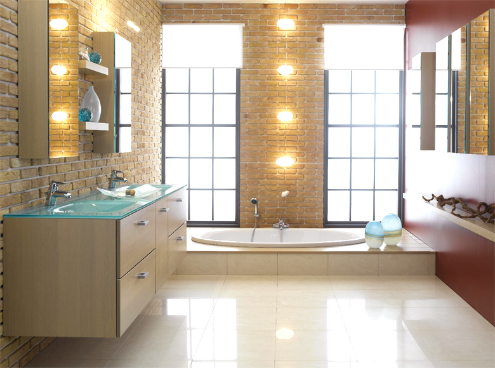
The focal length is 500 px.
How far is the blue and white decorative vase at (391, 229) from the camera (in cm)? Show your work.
Edge pixels: (390, 213), (394, 245)
Actual size ≈ 34.3 cm
Apparent size = √((394 - 390)² + (245 - 213)²) = 32 px
Depth = focal length × actual size / apparent size = 500 × 34.3 / 32 = 535.9 cm
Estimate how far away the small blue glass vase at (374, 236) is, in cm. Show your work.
Edge pixels: (374, 220), (374, 248)
Actual size ≈ 29.0 cm
Apparent size = 248 - 220 = 28 px
Depth = focal length × actual size / apparent size = 500 × 29.0 / 28 = 517.9 cm
